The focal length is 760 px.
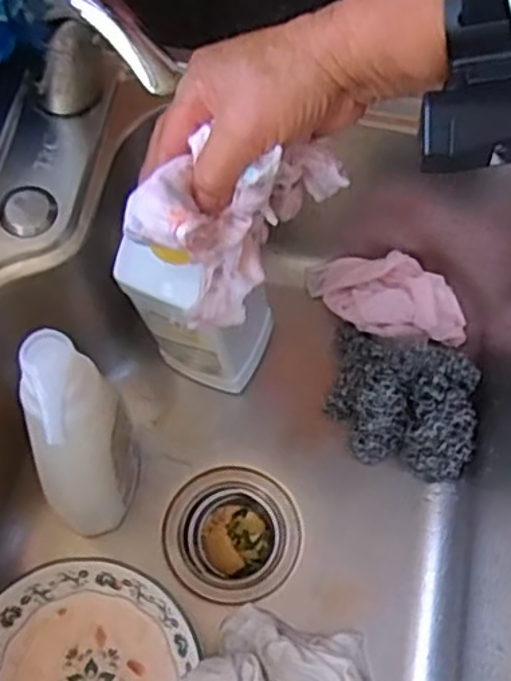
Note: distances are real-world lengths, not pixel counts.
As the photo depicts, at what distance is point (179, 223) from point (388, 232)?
1.054 feet

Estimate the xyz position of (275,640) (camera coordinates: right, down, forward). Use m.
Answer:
(0.015, 0.219, 0.542)

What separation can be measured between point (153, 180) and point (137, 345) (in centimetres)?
26.5

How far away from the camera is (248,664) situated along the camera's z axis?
0.524 meters

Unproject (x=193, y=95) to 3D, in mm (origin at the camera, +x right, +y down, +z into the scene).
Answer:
(-33, -128, 406)

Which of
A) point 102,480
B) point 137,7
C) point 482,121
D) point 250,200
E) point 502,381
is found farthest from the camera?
point 502,381

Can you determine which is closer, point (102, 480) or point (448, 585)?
point (102, 480)

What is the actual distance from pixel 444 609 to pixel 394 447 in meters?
0.130

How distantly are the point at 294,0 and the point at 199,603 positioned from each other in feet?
1.542

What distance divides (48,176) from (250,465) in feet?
0.925

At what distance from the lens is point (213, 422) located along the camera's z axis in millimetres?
649

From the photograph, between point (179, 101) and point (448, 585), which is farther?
point (448, 585)

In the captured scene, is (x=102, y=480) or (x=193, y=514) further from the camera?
(x=193, y=514)

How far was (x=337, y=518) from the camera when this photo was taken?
2.025 feet

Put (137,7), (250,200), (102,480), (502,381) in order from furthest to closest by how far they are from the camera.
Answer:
(502,381)
(137,7)
(102,480)
(250,200)

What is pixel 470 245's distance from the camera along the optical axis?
63.8 cm

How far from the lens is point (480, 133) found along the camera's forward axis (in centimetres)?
35.5

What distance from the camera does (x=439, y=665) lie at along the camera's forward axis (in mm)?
560

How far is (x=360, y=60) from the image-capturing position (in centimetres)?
36.6

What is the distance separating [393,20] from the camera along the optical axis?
35.7cm

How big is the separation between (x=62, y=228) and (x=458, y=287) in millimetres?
348

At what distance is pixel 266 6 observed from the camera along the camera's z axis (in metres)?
0.588

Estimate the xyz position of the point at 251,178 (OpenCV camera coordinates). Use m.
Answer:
(-0.002, -0.082, 0.393)
